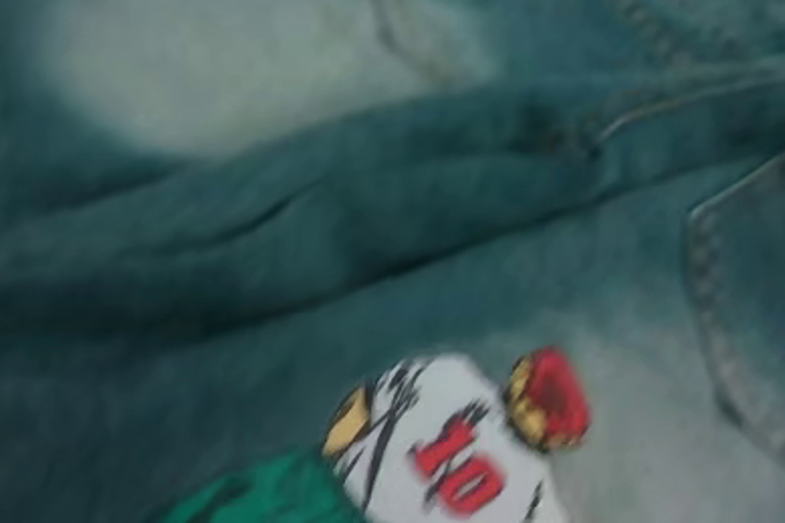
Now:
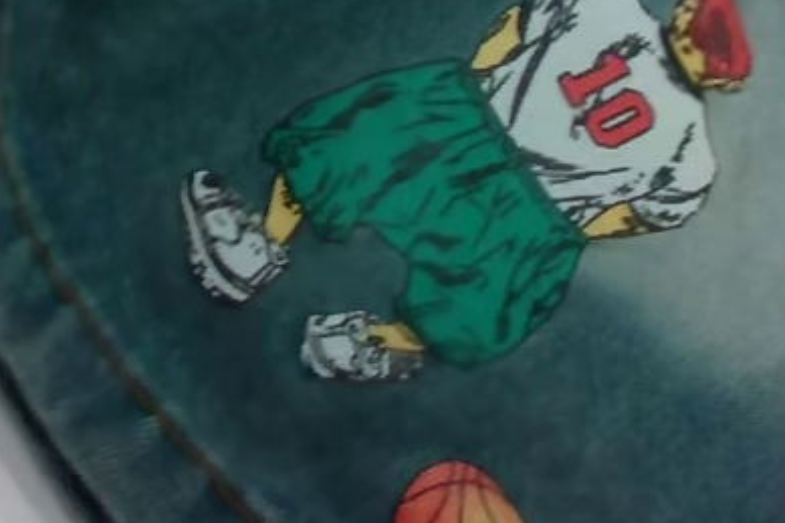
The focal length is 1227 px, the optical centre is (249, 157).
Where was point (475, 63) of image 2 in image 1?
[326, 447]
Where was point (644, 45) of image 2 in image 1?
[487, 410]
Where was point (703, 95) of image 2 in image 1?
[548, 453]
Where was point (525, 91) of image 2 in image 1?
[377, 469]
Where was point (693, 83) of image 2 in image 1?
[536, 443]
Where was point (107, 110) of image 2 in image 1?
out of view
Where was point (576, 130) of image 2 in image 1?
[429, 501]
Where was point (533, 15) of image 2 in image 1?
[378, 394]
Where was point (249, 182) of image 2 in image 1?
out of view
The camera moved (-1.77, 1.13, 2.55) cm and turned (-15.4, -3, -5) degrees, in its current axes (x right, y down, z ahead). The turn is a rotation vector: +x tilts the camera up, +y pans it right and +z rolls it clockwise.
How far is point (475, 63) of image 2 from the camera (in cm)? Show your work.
In image 1: (326, 447)
Lens distortion: small
With the camera's turn undone = (326, 447) rotated by (15.4, 3, 5) degrees = (377, 121)
Disparity in x = 377 - 475 = -98 px
Pixels from centre = 377 - 249 = 128 px
Depth = (focal length * move right - pixels from centre * move ahead) / disparity = (1227 * (-1.77) - 128 * 2.55) / (-98) = (-2171.79 - 326.4) / (-98) = -2498.19 / (-98) = 25.5 cm
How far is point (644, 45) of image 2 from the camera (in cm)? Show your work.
In image 1: (487, 410)
Lens distortion: small
With the camera's turn undone = (487, 410) rotated by (15.4, 3, 5) degrees = (540, 100)
Disparity in x = 540 - 644 = -104 px
Pixels from centre = 540 - 249 = 291 px
Depth = (focal length * move right - pixels from centre * move ahead) / disparity = (1227 * (-1.77) - 291 * 2.55) / (-104) = (-2171.79 - 742.05) / (-104) = -2913.84 / (-104) = 28.0 cm
